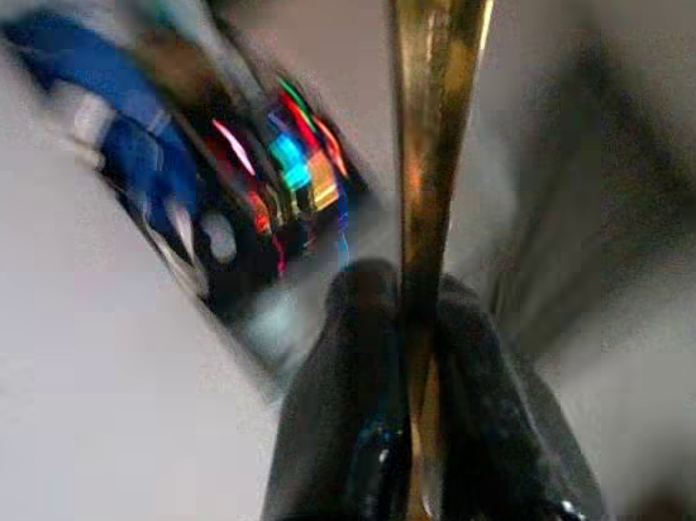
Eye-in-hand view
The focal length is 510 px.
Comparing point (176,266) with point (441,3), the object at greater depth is point (176,266).
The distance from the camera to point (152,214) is 858 mm.
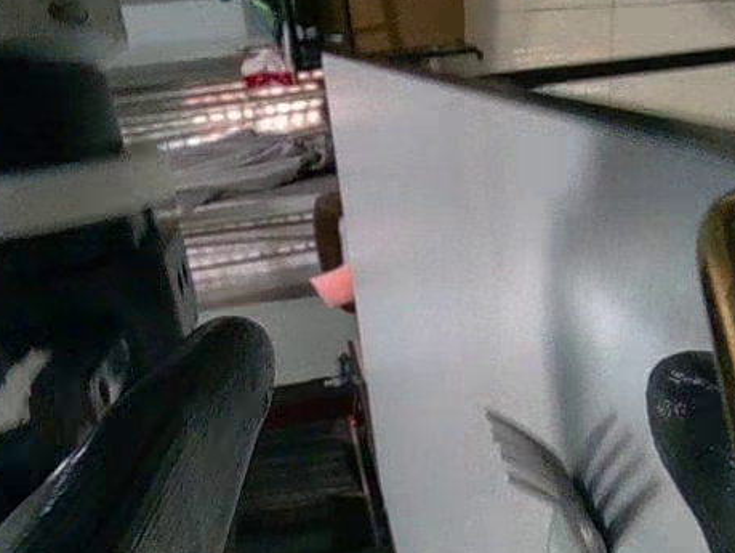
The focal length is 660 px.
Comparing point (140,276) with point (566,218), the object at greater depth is point (566,218).
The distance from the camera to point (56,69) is 132 mm.
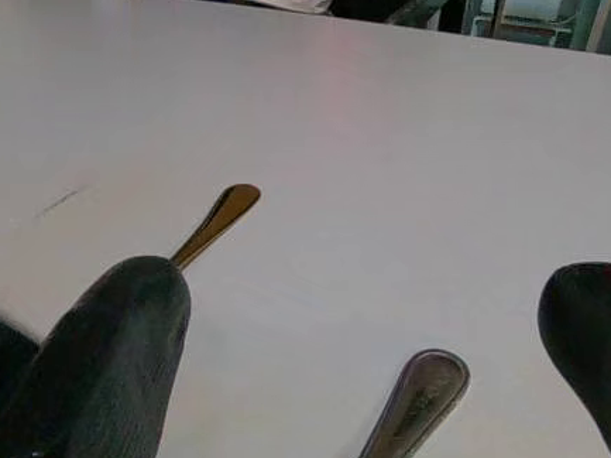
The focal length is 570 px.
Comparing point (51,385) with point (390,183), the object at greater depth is point (390,183).
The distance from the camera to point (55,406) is 62 mm.
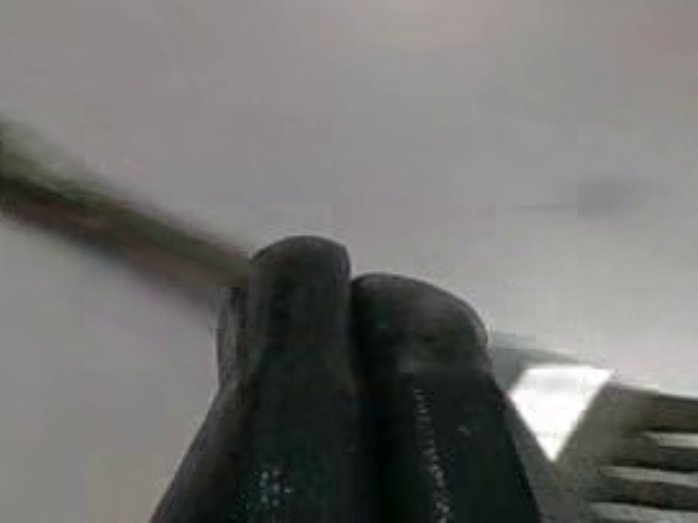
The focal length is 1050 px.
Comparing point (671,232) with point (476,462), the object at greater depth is point (671,232).
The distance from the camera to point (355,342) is 87 mm.
